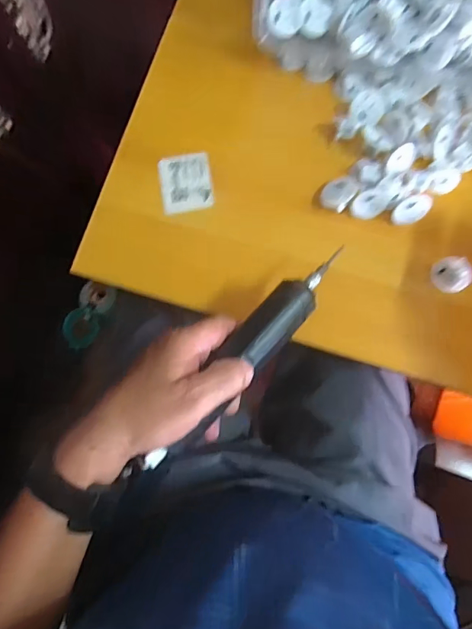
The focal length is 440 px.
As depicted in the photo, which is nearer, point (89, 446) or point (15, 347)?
point (89, 446)

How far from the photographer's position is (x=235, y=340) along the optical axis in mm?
342

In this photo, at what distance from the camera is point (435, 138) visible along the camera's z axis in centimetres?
41.5

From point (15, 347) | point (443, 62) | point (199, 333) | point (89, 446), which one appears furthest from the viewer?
point (15, 347)

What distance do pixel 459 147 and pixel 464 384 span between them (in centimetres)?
22.4

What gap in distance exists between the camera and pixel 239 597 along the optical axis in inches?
10.32

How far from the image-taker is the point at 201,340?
32.5 centimetres

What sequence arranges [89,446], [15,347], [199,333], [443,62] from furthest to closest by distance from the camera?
[15,347], [443,62], [199,333], [89,446]

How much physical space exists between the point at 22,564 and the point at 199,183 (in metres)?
0.352

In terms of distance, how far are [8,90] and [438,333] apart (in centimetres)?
51.3

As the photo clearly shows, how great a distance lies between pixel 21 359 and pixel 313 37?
514 mm

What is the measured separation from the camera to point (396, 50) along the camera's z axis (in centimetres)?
41.3

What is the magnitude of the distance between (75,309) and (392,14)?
573 millimetres

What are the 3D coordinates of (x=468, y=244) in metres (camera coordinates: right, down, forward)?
(0.222, -0.066, 0.425)

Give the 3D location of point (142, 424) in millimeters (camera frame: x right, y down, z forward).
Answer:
(-60, 71, 281)

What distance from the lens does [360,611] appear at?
0.906 feet

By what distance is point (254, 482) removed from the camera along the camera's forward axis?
0.442 metres

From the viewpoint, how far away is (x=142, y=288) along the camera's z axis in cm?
43.2

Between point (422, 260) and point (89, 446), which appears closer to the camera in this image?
point (89, 446)

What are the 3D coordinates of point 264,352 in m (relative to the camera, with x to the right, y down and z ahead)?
(0.022, 0.030, 0.339)

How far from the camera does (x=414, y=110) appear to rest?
42.4 centimetres

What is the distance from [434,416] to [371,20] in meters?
0.682

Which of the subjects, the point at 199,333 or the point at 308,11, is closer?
the point at 199,333
